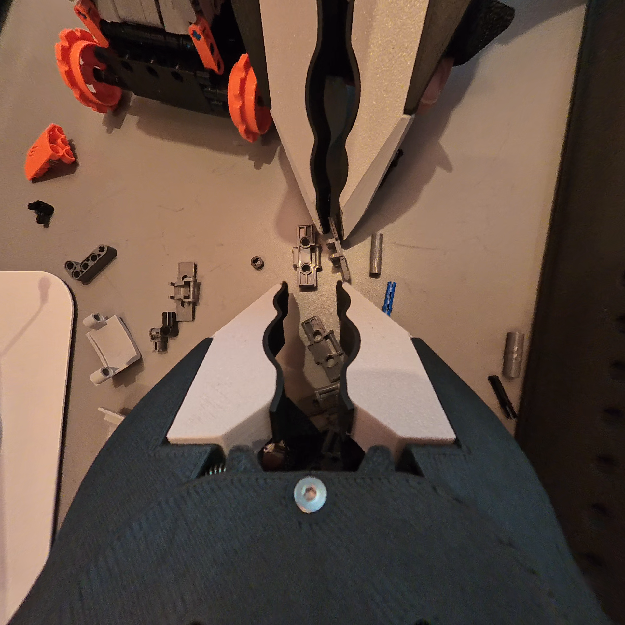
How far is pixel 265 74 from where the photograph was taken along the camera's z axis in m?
0.112

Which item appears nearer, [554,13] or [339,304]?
[339,304]

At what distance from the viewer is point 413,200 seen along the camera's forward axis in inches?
6.29

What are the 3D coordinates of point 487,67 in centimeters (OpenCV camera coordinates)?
(10.8, -15.0, 16.1)

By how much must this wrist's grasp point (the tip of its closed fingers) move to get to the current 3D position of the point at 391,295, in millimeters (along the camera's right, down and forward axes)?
(46, 6, 0)

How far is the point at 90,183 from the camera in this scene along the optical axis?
7.35 inches

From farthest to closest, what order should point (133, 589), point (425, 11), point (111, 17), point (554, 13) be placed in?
point (554, 13) → point (111, 17) → point (425, 11) → point (133, 589)

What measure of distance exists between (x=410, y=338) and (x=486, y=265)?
0.307ft

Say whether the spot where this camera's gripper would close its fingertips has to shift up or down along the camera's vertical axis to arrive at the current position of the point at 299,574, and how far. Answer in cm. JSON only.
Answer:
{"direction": "down", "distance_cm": 5.6}

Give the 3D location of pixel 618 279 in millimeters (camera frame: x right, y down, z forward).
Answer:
(145, -16, 125)

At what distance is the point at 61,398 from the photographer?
0.563ft

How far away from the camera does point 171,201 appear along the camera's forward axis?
178 millimetres

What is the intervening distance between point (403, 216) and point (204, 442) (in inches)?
6.08

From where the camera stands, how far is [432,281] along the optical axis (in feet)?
0.506

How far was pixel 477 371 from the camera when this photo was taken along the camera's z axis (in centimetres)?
14.7

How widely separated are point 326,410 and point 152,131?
0.223m

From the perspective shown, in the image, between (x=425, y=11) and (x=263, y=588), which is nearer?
(x=263, y=588)

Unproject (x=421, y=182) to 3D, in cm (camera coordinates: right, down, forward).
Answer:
(6.7, -8.0, 16.0)

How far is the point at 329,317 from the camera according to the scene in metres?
0.160

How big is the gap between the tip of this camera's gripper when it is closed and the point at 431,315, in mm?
72

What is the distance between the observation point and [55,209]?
18.8 cm

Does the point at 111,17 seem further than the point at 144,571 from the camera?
Yes

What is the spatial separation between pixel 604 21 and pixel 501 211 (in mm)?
113

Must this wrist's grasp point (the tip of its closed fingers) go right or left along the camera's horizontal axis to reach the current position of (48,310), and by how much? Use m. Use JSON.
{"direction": "left", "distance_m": 0.179}

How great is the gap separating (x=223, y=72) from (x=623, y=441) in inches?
10.81

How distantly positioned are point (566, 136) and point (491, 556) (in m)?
0.214

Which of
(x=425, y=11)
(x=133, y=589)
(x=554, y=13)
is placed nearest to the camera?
(x=133, y=589)
